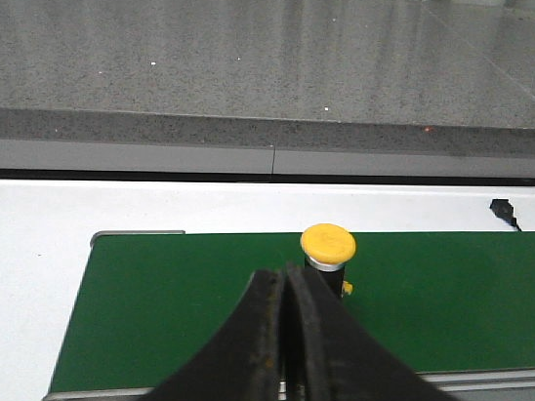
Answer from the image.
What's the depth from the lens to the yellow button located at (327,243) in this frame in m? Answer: 0.30
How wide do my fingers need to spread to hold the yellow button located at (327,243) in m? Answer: 0.03
